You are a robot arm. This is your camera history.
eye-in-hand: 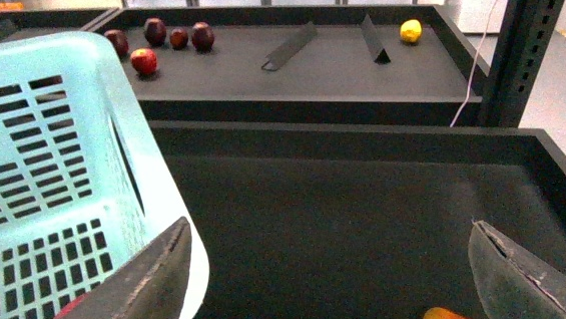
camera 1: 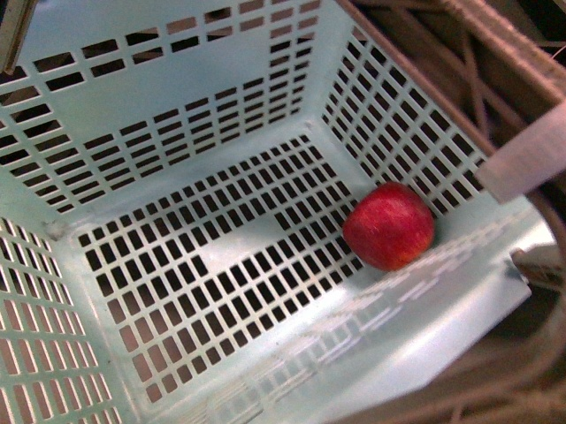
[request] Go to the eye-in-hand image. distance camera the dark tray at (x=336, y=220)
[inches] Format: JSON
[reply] {"result_in": 26.1}
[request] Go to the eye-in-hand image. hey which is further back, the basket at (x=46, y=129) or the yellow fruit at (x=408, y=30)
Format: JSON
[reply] {"result": "yellow fruit"}
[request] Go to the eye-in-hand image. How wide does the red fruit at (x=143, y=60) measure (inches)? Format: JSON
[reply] {"result_in": 2.8}
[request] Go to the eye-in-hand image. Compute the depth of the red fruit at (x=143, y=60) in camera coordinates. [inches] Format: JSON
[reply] {"result_in": 43.4}
